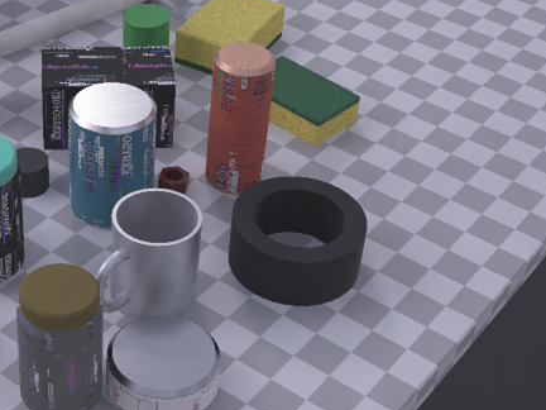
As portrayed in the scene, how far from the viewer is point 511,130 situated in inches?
48.47

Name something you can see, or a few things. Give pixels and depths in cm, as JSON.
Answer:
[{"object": "cap", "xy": [33, 171], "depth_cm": 106.1}]

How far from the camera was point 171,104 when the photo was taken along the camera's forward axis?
1124 millimetres

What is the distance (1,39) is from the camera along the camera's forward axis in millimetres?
1236

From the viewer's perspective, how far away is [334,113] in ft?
3.851

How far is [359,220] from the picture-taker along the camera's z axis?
1.020m

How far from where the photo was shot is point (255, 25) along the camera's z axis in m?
1.270

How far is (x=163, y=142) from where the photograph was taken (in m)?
1.150

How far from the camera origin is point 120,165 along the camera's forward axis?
3.302 ft
